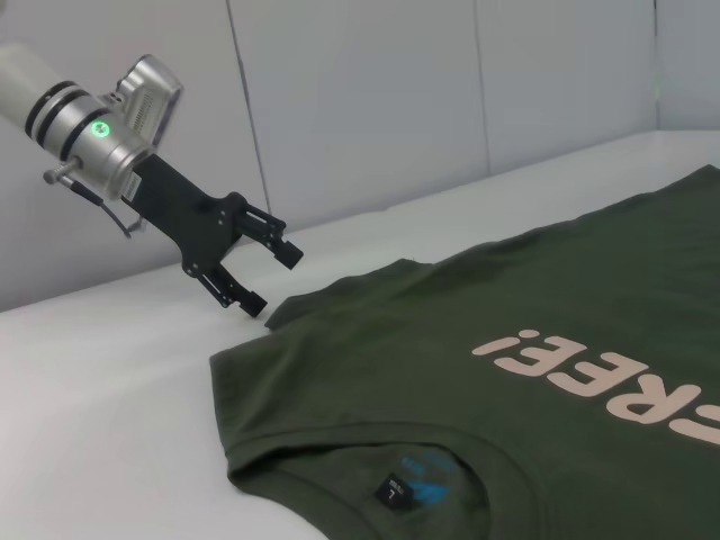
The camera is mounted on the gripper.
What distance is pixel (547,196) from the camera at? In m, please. About 0.89 metres
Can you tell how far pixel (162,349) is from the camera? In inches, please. About 22 inches
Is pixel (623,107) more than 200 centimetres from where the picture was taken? No
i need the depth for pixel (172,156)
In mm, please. About 858 millimetres
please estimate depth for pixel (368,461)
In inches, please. About 13 inches
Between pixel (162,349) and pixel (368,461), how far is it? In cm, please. About 29 centimetres
